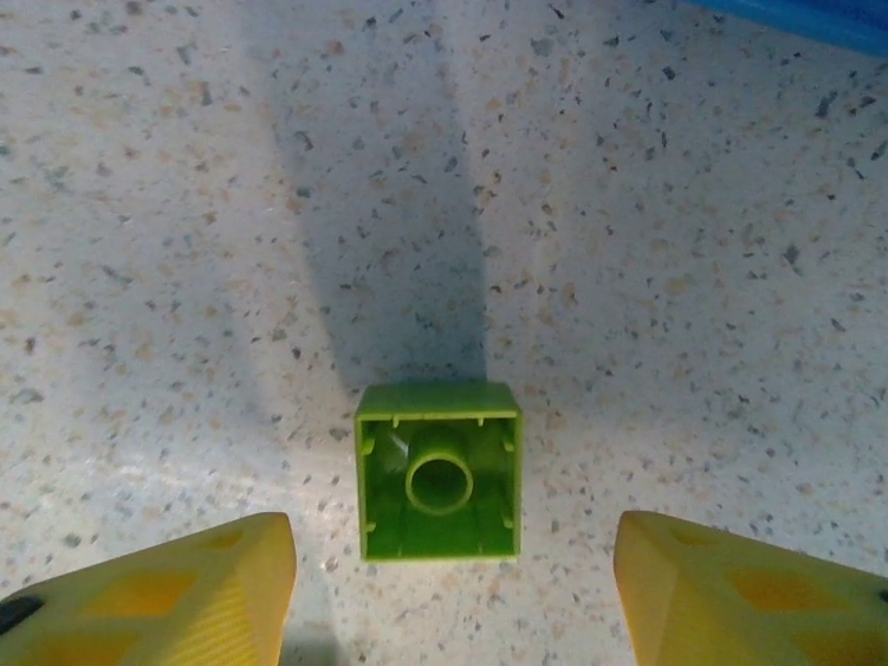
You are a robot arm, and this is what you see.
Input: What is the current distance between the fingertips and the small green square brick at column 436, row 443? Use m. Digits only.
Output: 0.021
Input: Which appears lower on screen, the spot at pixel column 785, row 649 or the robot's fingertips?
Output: the spot at pixel column 785, row 649
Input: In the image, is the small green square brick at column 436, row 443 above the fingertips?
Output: yes
